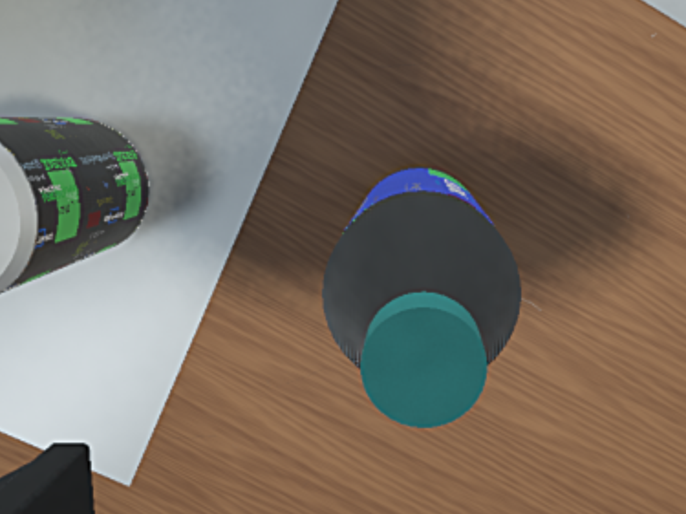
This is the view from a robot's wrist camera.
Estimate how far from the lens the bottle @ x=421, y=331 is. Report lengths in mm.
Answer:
About 145 mm.
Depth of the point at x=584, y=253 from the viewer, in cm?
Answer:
33.5 cm from the camera.
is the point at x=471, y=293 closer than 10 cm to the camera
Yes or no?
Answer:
No.
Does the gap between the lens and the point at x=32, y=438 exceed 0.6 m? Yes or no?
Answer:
No.
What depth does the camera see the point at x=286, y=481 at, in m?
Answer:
Around 0.386 m.
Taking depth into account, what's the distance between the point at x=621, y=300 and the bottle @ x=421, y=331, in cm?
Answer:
I get 23.9 cm.
